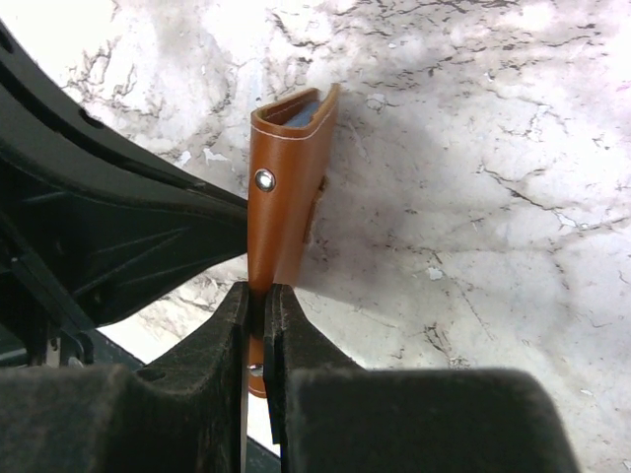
The spot at <391, 133> is at a depth of 17 cm.
The spot at <81, 239> is at a depth of 14 cm.
The spot at <48, 280> is at a depth of 13 cm.
The spot at <538, 133> is at a depth of 15 cm.
The spot at <209, 97> is at a depth of 22 cm.
